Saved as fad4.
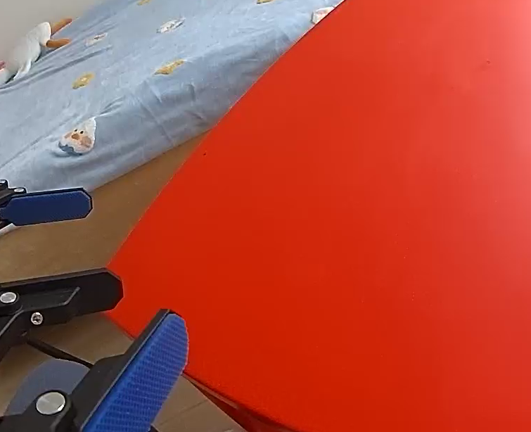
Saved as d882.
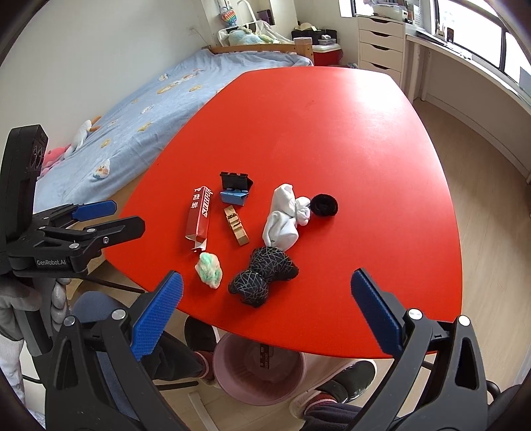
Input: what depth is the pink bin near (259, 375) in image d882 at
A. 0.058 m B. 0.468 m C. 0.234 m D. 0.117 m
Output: B
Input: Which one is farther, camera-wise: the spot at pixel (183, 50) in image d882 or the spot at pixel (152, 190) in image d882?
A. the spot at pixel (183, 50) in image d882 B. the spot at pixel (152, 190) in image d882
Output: A
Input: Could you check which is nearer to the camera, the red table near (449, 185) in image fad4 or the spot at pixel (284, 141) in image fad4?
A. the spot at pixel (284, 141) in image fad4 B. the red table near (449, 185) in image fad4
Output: B
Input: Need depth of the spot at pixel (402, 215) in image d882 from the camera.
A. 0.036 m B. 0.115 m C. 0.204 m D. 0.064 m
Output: C
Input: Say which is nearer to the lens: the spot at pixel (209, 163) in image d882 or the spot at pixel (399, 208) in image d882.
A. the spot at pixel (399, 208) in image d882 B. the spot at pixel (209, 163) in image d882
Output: A
